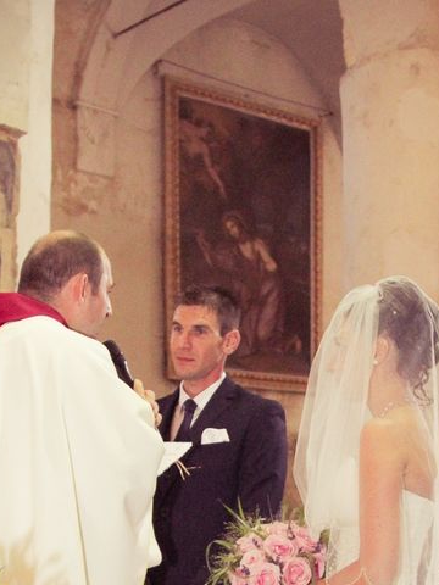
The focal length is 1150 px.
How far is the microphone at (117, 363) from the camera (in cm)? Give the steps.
Edges: (108, 339), (131, 388)
Actual span across the view ≈ 17.4 cm
Apparent span = √((131 - 108)² + (388 - 339)²) = 54 px
Depth = focal length × actual span / apparent span = 1150 × 17.4 / 54 = 370.6 cm
